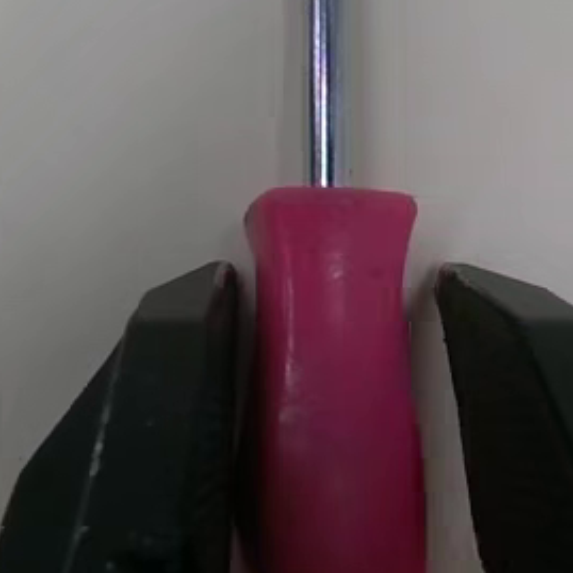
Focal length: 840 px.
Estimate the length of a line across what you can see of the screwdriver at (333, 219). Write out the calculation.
Actual span ≈ 1.9 cm
Opposite edges: (247, 221), (413, 218)
Apparent span = sqrt((413 - 247)^2 + (221 - 218)^2) = 166 px
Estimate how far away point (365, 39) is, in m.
0.10
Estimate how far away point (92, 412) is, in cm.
6.8
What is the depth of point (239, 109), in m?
0.10
